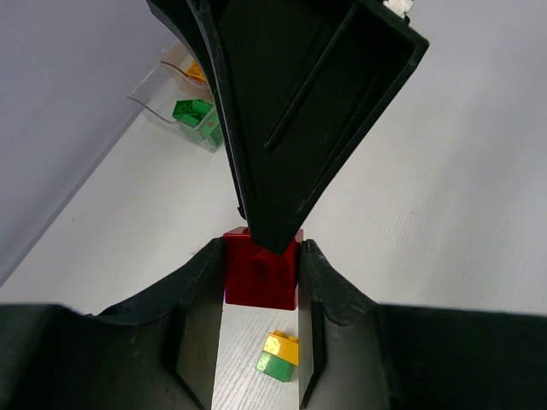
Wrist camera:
<question>State how much farther from the camera pixel (174, 84) is than pixel (518, 184).</question>
<answer>22.1 centimetres</answer>
<question>At what distance from the camera does the table at (444, 172) appear?</question>
<answer>40.6 centimetres</answer>
<question>Length of the straight line joining pixel (271, 258) and the table at (444, 172)?</question>
<answer>35.1 centimetres</answer>
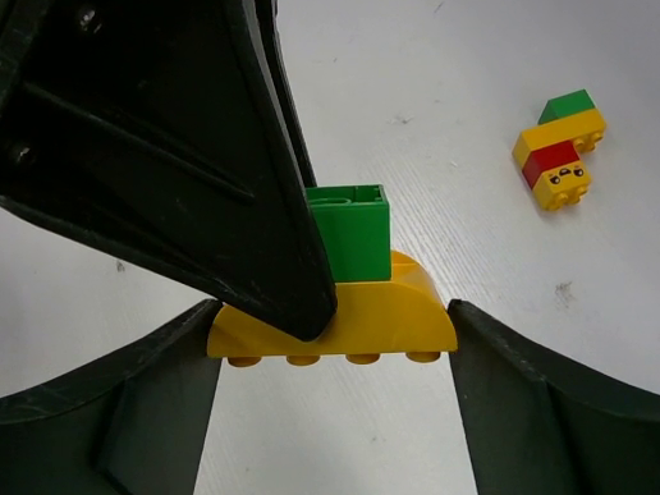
<question>At what distance from the camera does the yellow brick at (363, 311) appear?</question>
<answer>12.5 centimetres</answer>
<question>Length of the straight line joining pixel (564, 140) and the yellow brick at (363, 311)?</question>
<answer>32.4 centimetres</answer>
